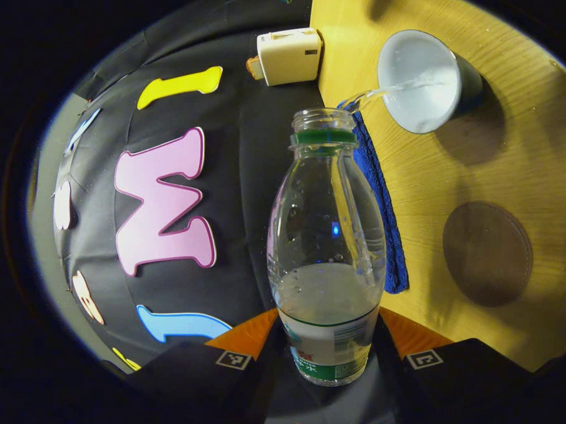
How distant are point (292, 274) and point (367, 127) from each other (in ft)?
0.922

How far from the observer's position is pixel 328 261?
8.0 centimetres

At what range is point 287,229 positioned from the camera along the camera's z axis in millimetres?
87

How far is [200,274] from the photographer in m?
0.409

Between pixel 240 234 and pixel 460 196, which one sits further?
pixel 240 234

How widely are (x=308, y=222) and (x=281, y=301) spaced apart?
49 millimetres

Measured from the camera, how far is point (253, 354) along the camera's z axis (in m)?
0.076

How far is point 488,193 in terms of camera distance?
0.258 feet

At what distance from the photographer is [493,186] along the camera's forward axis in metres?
0.073

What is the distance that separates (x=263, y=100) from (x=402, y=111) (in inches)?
19.88

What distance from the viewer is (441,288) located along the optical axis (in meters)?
0.154

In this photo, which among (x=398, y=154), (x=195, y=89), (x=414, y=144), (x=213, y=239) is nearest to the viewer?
(x=414, y=144)

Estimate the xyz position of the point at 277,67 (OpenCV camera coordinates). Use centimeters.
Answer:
(-4.8, -43.8, 41.2)

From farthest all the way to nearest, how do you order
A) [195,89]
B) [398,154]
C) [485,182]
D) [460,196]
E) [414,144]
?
1. [195,89]
2. [398,154]
3. [414,144]
4. [460,196]
5. [485,182]

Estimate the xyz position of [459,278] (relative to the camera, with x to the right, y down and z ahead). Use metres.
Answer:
(0.155, 0.070, 0.122)

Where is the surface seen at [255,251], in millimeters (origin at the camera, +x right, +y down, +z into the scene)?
(-62, 94, 429)

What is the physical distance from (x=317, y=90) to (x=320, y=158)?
0.599 m

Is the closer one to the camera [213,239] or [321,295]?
[321,295]

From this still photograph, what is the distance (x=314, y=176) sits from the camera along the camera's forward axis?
8.3 cm

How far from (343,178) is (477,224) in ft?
0.377

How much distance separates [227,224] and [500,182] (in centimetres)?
44.6

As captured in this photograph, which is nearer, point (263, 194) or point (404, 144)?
point (404, 144)

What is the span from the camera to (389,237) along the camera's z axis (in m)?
0.256
